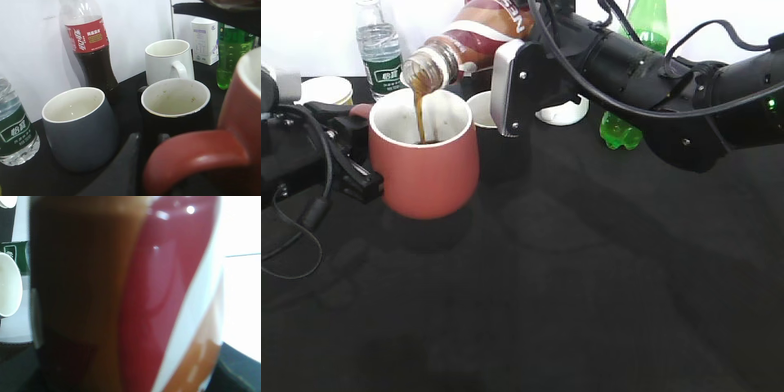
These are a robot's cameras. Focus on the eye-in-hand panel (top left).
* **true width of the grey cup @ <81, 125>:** 8.4cm
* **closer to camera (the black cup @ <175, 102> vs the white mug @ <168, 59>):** the black cup
